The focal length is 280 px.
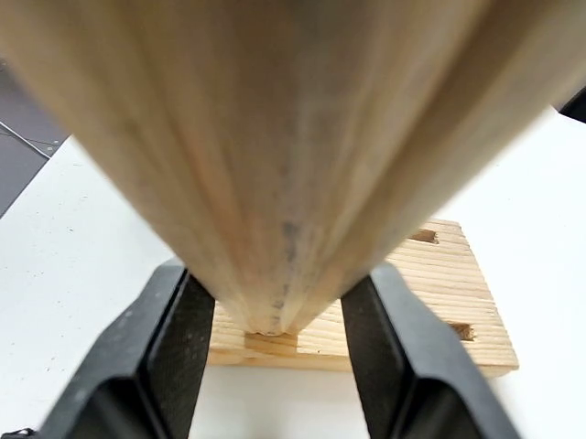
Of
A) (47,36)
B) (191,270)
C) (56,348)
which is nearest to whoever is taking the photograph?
(47,36)

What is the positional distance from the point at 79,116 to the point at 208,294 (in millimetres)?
57

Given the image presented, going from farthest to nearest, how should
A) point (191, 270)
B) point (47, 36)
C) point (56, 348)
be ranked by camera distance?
point (56, 348)
point (191, 270)
point (47, 36)

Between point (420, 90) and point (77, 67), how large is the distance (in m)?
0.038

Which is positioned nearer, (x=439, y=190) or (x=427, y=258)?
(x=439, y=190)

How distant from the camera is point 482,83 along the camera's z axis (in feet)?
0.103

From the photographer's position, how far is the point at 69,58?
29 mm

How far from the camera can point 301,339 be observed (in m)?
0.128

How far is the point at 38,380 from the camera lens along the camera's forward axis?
13.9 cm

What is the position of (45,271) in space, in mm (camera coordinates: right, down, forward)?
(-152, 22, 174)

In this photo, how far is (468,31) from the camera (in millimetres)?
28

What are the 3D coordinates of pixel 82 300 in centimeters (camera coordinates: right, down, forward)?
(-12.3, 3.9, 16.6)

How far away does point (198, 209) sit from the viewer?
0.046 meters

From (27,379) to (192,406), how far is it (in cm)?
13.1

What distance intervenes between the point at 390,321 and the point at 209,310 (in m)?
0.051

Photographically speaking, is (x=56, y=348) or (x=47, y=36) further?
(x=56, y=348)

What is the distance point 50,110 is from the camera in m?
0.033

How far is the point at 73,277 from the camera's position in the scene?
174mm

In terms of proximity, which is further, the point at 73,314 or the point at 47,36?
the point at 73,314

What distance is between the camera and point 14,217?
19.3cm

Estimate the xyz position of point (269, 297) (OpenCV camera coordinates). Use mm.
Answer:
(-5, 16, 72)

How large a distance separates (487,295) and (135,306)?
19.0cm

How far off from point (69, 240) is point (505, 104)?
0.233 meters
